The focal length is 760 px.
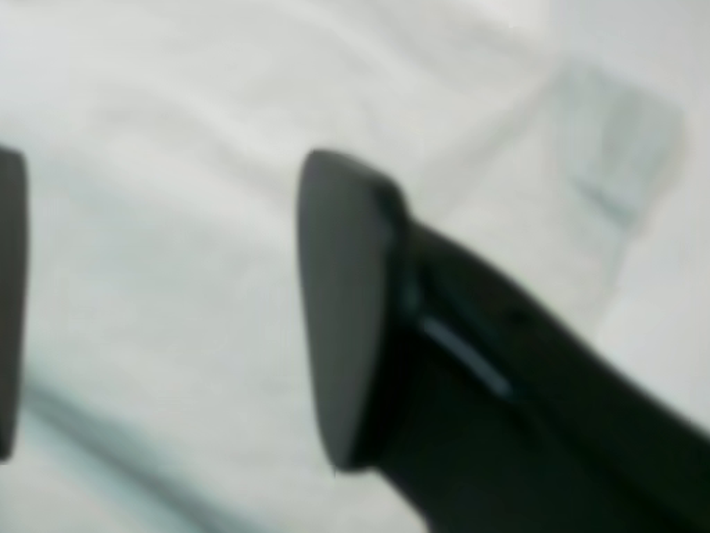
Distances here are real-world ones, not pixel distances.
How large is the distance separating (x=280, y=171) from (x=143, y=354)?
73 mm

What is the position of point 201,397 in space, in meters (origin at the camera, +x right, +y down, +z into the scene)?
(-0.046, 0.040, 0.227)

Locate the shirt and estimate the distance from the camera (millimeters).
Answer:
[241, 172], 240 millimeters

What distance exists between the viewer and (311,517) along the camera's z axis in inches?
9.33

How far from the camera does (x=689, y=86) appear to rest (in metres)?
0.310

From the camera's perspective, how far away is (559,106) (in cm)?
28.9

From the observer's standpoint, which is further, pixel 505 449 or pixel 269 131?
pixel 269 131

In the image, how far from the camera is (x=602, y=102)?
0.970ft

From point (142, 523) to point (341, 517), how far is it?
0.062m

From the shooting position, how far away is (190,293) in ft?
0.752

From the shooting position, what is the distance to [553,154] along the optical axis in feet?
0.937

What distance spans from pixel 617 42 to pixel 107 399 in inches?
8.60

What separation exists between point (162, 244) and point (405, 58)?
0.345ft

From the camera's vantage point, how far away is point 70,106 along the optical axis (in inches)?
8.66

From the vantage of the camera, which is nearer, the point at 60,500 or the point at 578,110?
the point at 60,500

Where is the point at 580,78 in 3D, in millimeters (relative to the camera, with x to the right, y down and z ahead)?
(75, -66, 293)

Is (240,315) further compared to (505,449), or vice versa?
(240,315)

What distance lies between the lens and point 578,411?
0.232 feet
